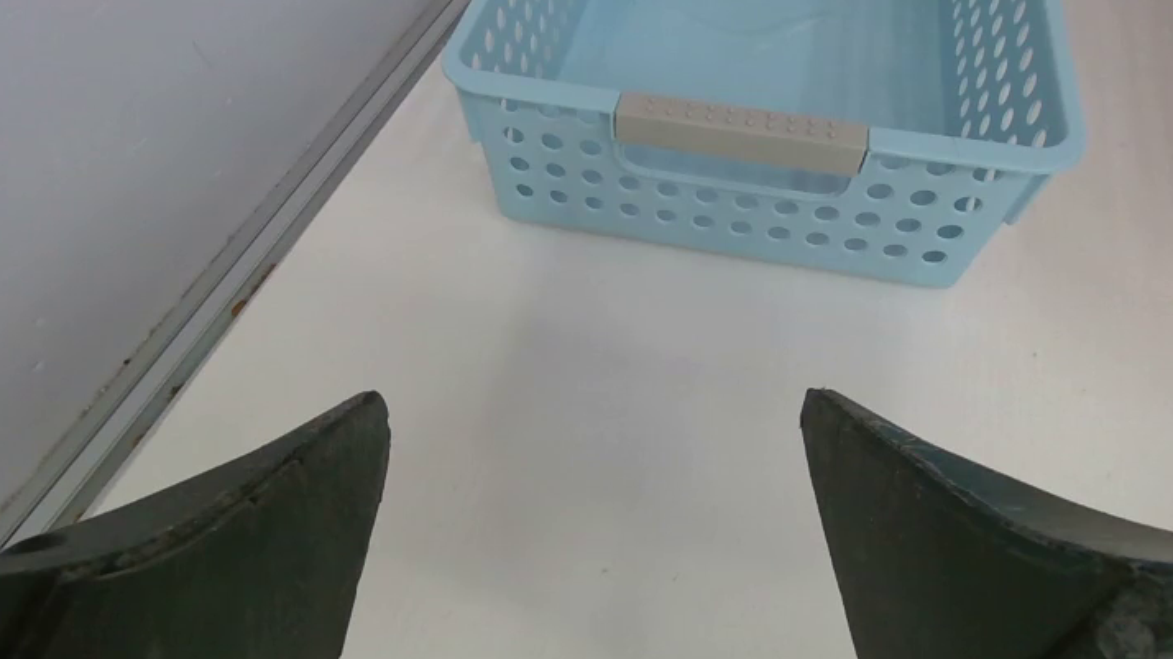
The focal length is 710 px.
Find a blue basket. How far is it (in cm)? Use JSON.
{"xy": [766, 92], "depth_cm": 35.7}
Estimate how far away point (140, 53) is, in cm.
28.7
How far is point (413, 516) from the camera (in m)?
0.24
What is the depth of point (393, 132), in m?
0.35
